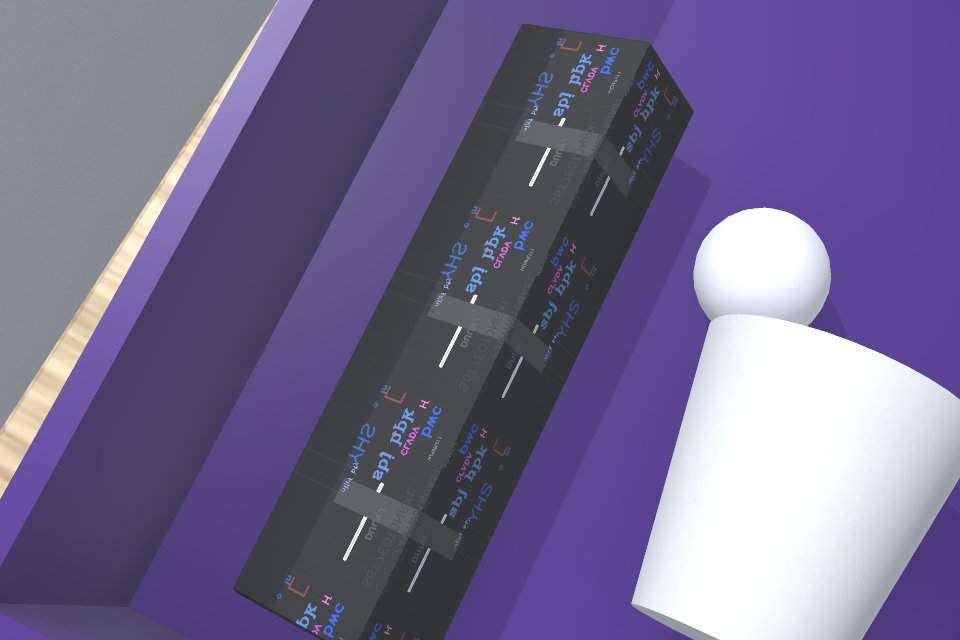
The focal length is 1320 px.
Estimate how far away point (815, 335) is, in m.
0.330
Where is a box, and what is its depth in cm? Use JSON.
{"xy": [470, 342], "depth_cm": 35.6}
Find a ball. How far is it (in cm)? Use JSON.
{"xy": [762, 267], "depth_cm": 37.1}
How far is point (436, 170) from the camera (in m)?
0.419
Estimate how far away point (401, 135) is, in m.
0.422
